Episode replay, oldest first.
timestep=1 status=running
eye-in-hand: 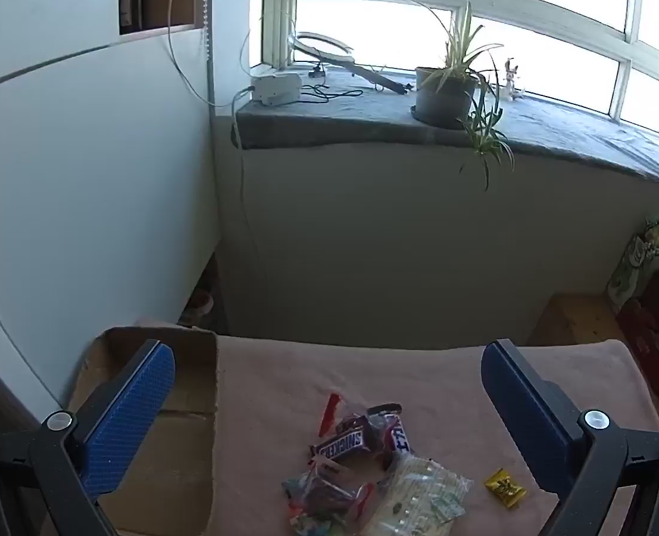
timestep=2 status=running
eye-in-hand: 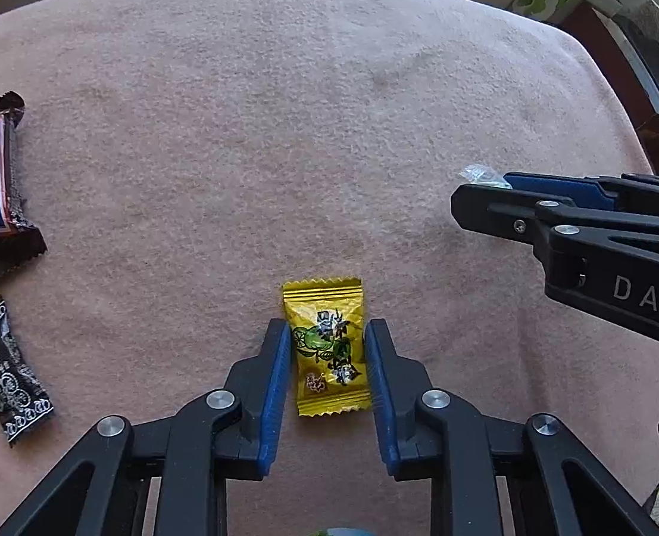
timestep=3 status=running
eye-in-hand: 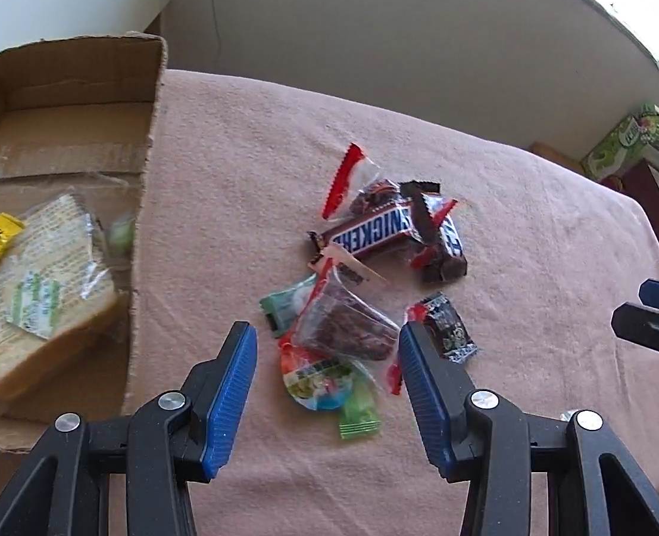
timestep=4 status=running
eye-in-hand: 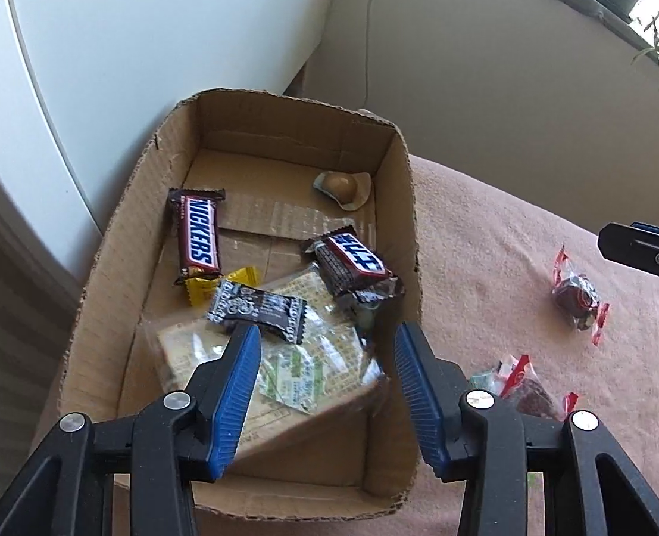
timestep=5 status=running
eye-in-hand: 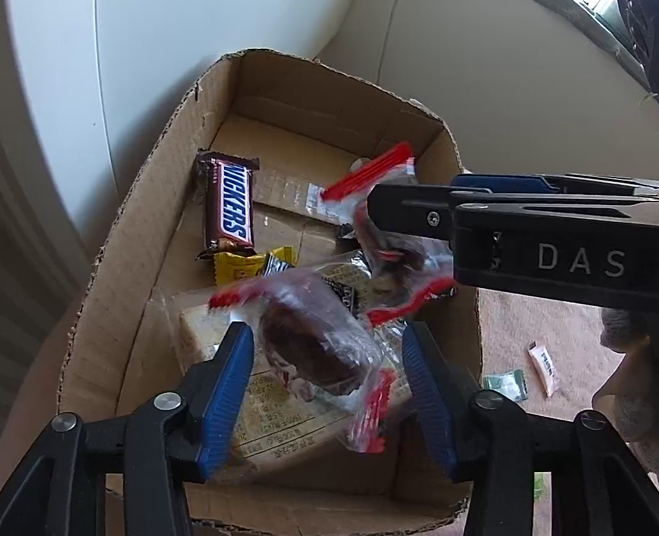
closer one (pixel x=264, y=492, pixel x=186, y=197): pixel x=264, y=492
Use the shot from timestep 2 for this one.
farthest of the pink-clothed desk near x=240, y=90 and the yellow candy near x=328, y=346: pink-clothed desk
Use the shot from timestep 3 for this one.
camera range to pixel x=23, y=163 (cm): 19.0
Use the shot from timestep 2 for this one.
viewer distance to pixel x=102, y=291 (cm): 11.2
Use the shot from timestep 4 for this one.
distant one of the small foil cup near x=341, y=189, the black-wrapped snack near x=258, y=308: small foil cup
